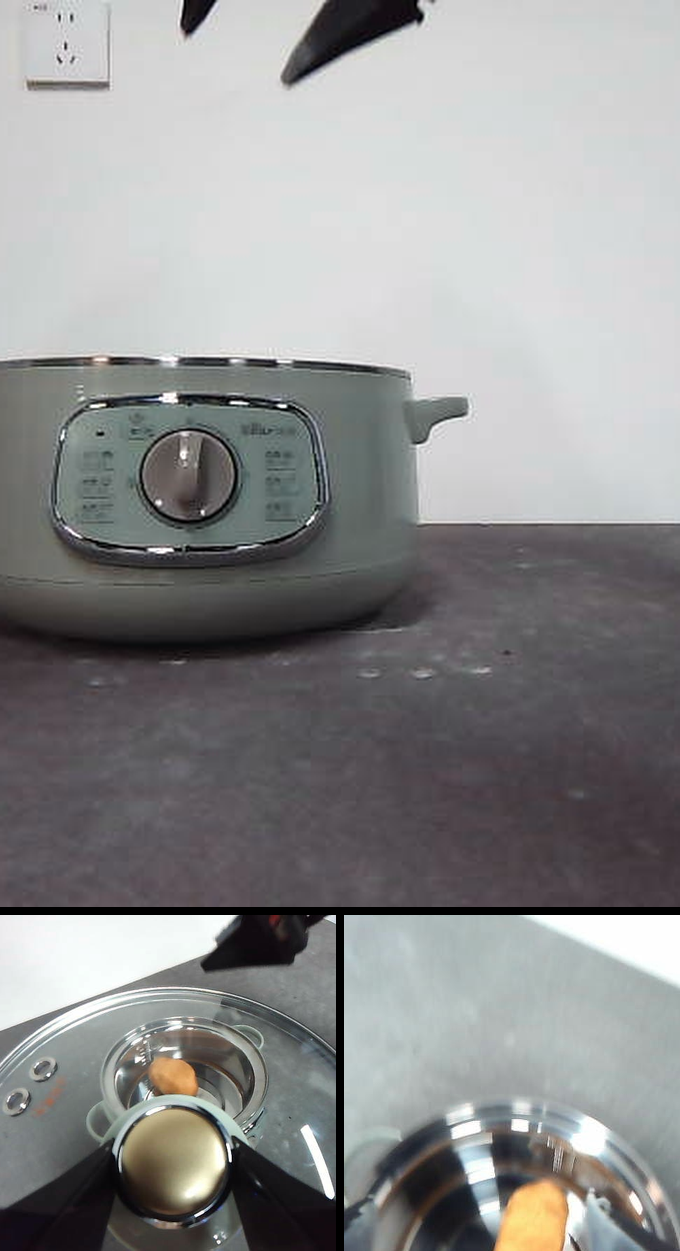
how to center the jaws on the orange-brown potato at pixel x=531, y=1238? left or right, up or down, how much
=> 0.032 metres to the right, 0.122 metres down
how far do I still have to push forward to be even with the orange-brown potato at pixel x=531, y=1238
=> 0.152 metres
